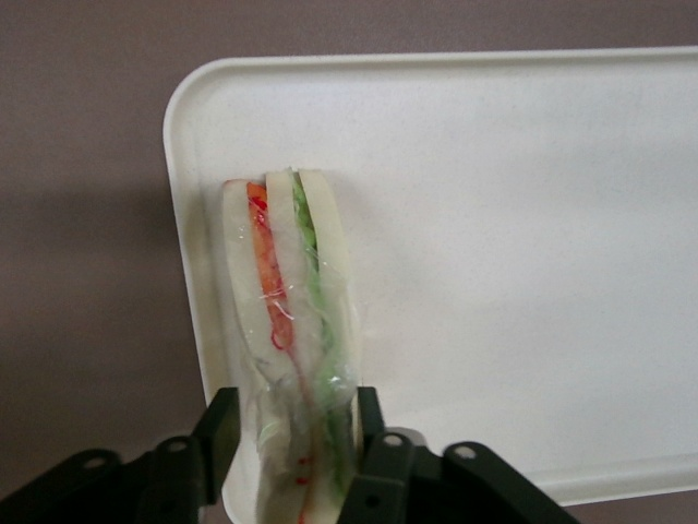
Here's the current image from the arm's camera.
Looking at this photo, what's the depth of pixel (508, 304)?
23.8 cm
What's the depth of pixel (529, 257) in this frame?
23.1 cm
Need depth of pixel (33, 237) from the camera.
20.4 cm
